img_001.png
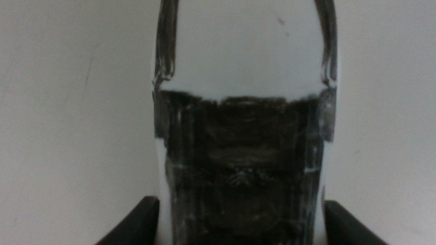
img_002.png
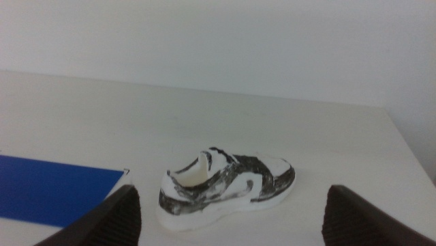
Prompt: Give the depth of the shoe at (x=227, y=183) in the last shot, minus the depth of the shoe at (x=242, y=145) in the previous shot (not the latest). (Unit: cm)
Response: 24.8 cm

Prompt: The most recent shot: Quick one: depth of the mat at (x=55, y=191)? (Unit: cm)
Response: 36.5 cm

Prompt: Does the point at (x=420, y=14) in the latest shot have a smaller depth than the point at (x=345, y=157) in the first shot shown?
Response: no

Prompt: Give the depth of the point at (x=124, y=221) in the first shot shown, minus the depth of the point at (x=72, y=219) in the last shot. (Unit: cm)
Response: -23.1 cm

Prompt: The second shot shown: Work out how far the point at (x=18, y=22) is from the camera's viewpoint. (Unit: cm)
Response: 64.4 cm

